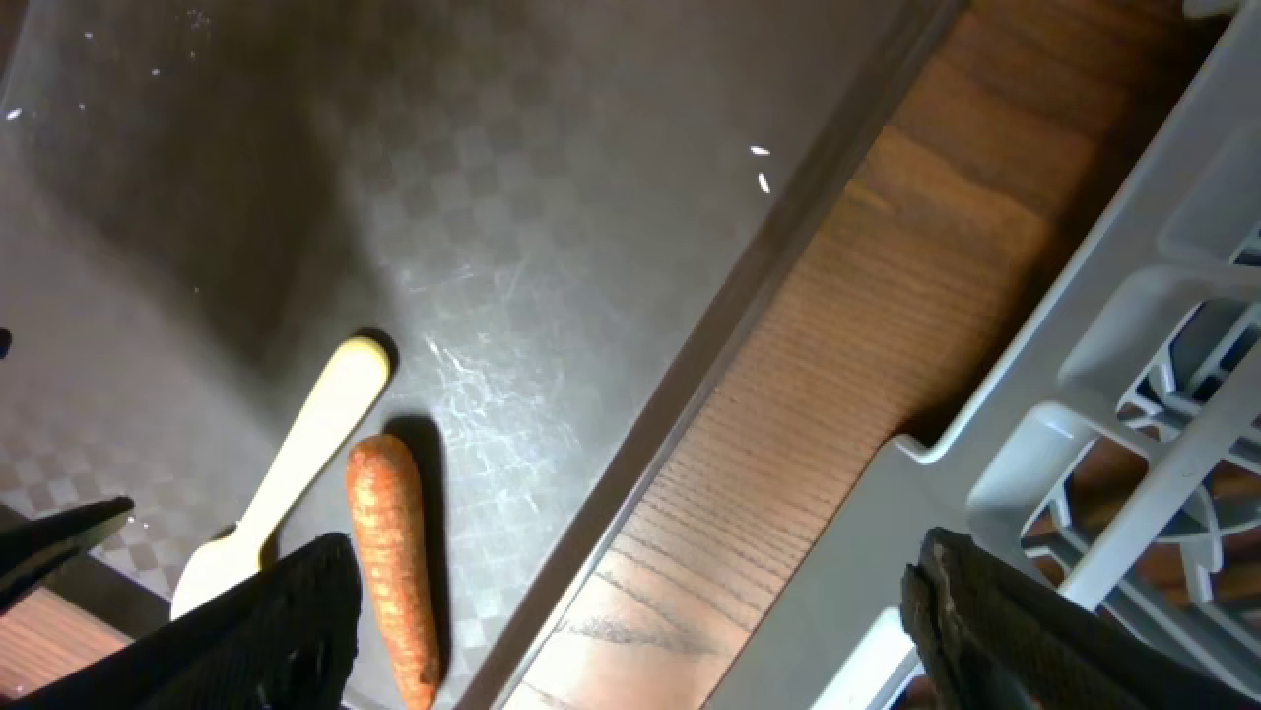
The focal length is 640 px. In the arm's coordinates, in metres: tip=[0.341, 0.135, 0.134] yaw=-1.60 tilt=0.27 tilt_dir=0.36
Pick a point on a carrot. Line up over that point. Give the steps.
Carrot: at (383, 476)
Where the gripper would land: (668, 377)
Gap right in the image ~ -0.101 m
Gap up in the image ~ -0.034 m
Image right, in the arm's axes = (cos(yaw), sin(yaw)) = (cos(-1.60), sin(-1.60)) = (-0.029, -1.000)
Image up, in the arm's axes = (-sin(yaw), cos(yaw)) = (1.000, -0.029)
Move = gap right * image right + gap up * image up = -0.101 * (-0.029, -1.000) + (-0.034) * (1.000, -0.029) = (-0.031, 0.102) m
New position = tip + move = (0.341, 0.135) + (-0.031, 0.102) = (0.310, 0.237) m
Length of the move = sqrt((-0.031)**2 + 0.102**2) = 0.107 m
Lined up before moving (within 0.02 m)? 0.107 >= 0.02, so no
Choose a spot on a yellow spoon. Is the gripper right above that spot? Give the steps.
Yellow spoon: at (225, 563)
Where the gripper would land: (668, 377)
Gap right in the image ~ -0.184 m
Gap up in the image ~ -0.083 m
Image right, in the arm's axes = (cos(yaw), sin(yaw)) = (cos(-1.60), sin(-1.60)) = (-0.029, -1.000)
Image up, in the arm's axes = (-sin(yaw), cos(yaw)) = (1.000, -0.029)
Move = gap right * image right + gap up * image up = -0.184 * (-0.029, -1.000) + (-0.083) * (1.000, -0.029) = (-0.078, 0.186) m
New position = tip + move = (0.341, 0.135) + (-0.078, 0.186) = (0.263, 0.321) m
Length of the move = sqrt((-0.078)**2 + 0.186**2) = 0.202 m
Lined up (within 0.02 m)? 0.202 >= 0.02, so no
